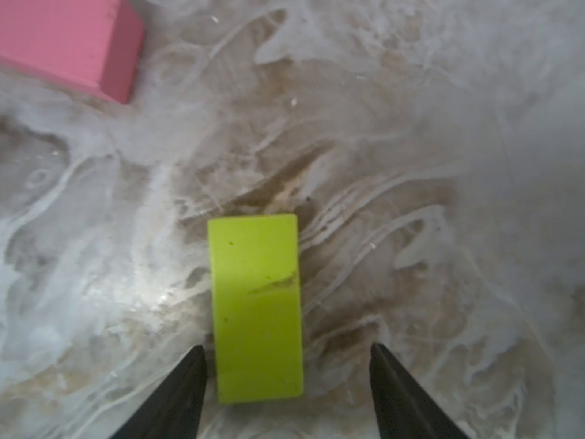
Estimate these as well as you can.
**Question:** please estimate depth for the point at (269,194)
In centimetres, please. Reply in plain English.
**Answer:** Close to 9.7 cm.

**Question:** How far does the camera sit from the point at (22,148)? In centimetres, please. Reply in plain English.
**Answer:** It's 8.8 cm away.

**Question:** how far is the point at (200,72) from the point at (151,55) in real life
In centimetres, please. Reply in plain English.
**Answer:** Close to 1.9 cm.

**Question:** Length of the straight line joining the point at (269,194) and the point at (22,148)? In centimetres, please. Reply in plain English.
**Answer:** 9.1 cm

